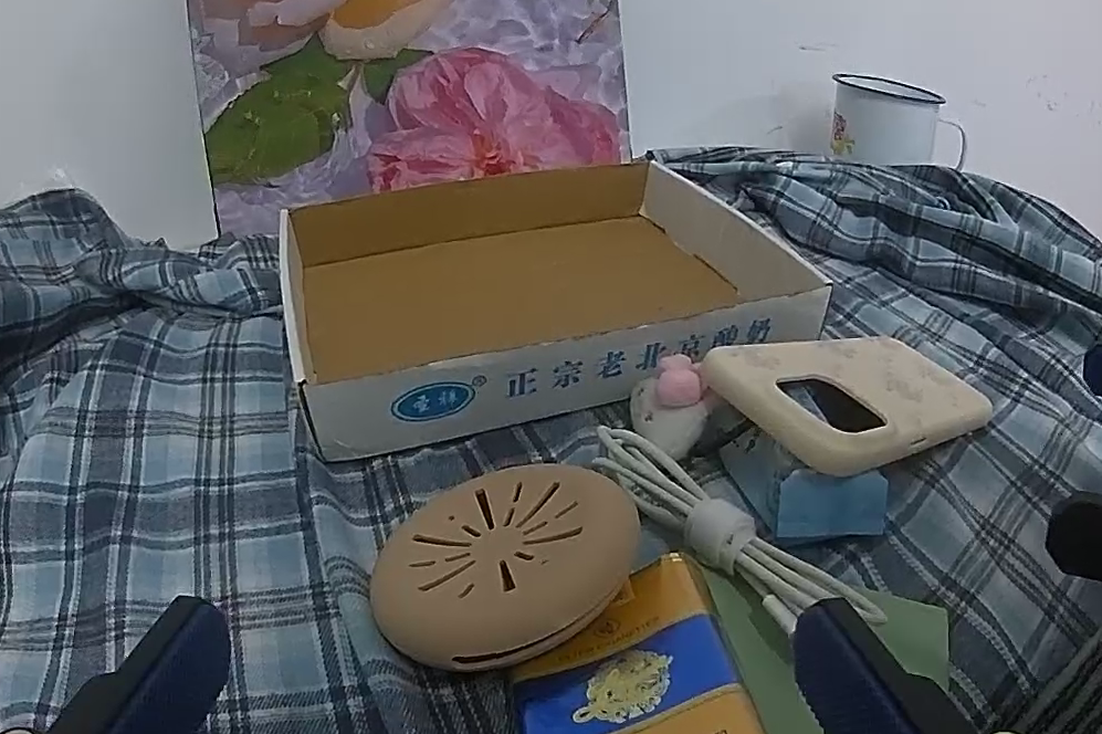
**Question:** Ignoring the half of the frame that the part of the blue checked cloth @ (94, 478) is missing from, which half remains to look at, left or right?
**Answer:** Left.

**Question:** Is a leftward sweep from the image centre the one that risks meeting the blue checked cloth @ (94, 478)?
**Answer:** Yes.

